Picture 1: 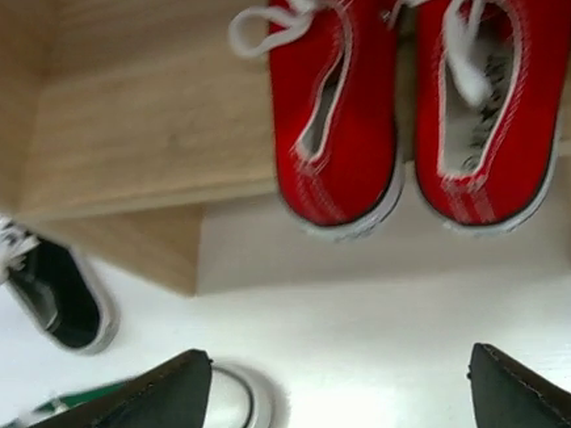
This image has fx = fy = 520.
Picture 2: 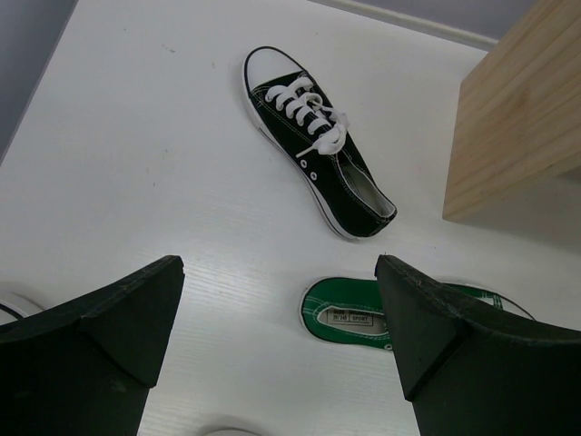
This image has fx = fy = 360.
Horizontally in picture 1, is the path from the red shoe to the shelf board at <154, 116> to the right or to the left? left
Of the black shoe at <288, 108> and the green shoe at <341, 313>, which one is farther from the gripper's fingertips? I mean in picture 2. black shoe
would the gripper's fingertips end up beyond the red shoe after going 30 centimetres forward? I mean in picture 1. Yes
